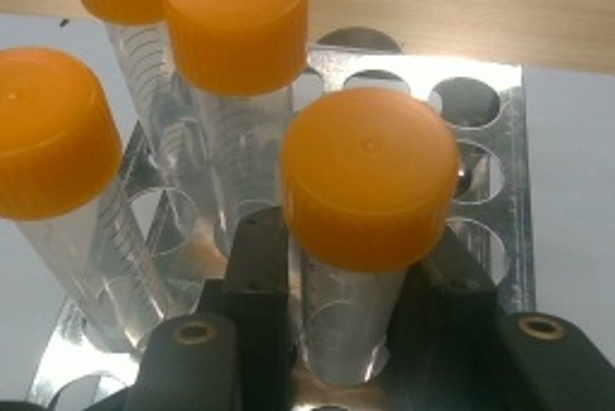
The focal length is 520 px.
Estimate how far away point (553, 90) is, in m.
0.241
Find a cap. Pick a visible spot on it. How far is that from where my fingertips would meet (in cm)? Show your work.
Where the fingertips would meet: pixel (340, 287), depth ≈ 11.2 cm
Cap: pixel (234, 8), depth ≈ 7.4 cm
Ahead = object depth − fingertip depth = 7.4 − 11.2 = -3.8 cm
Right of the fingertips ≈ -1.8 cm
Down from the fingertips ≈ -4.2 cm
Total distance = √(ahead² + right² + down²) = √((-3.8)² + (-1.8)² + (-4.2)²) = 5.9 cm
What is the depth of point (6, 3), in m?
0.316
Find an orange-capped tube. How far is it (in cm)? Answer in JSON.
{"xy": [18, 118], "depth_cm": 6.3}
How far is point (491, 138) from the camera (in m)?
0.133
